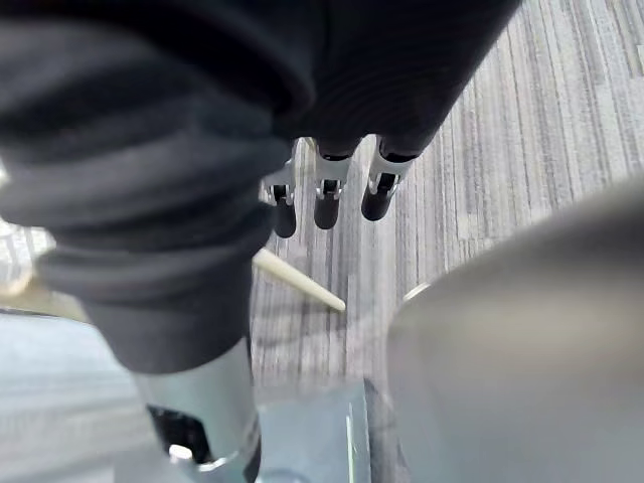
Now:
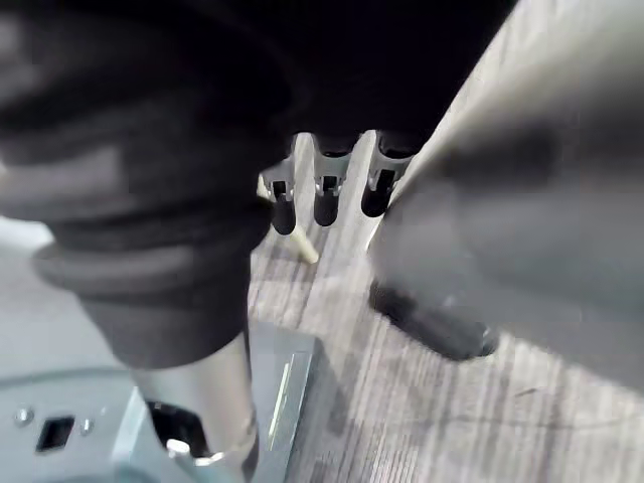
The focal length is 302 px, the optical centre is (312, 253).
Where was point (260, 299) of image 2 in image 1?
[303, 355]
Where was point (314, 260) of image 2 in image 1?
[342, 308]
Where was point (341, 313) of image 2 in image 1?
[380, 350]
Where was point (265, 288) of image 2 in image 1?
[305, 343]
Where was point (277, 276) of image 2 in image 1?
[312, 329]
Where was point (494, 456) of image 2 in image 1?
hidden
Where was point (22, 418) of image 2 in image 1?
out of view
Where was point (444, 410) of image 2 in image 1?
hidden
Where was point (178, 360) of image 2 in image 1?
on the gripper
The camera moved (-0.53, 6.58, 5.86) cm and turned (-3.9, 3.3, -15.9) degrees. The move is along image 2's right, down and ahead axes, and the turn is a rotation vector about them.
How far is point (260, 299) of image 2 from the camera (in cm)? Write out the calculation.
In image 1: (303, 355)
Lens distortion: small
Without the rotation = (303, 355) rotated by (3.9, -3.3, 15.9) degrees = (262, 325)
Shift in y = 325 - 299 = 26 px
Pixels from centre = 325 - 253 = 72 px
Depth = (focal length * move down - pixels from centre * move ahead) / shift = (302 * 6.58 - 72 * 5.86) / 26 = (1987.16 - 421.92) / 26 = 1565.24 / 26 = 60.2 cm
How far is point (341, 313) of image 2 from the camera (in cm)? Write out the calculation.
In image 1: (380, 350)
Lens distortion: small
Without the rotation = (380, 350) rotated by (3.9, -3.3, 15.9) degrees = (336, 339)
Shift in y = 339 - 313 = 26 px
Pixels from centre = 339 - 253 = 86 px
Depth = (focal length * move down - pixels from centre * move ahead) / shift = (302 * 6.58 - 86 * 5.86) / 26 = (1987.16 - 503.96) / 26 = 1483.2 / 26 = 57.0 cm
